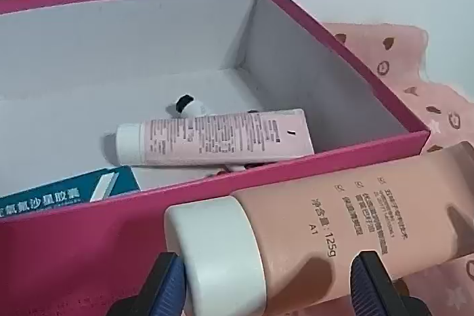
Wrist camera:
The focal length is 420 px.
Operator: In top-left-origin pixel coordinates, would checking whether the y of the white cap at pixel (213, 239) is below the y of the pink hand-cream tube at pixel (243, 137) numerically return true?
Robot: no
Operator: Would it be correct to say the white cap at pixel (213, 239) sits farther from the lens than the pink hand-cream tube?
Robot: no
